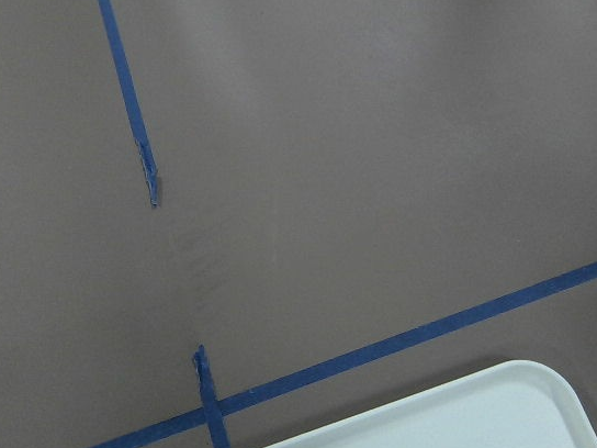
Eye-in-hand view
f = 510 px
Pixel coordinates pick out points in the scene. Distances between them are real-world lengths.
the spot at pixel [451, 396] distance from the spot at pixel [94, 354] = 9.0 in.
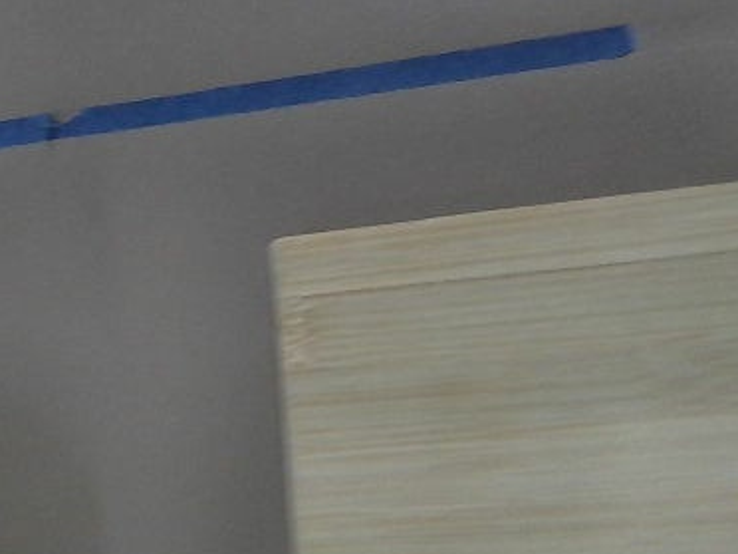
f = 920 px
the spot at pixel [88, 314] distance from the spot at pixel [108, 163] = 2.1 in.
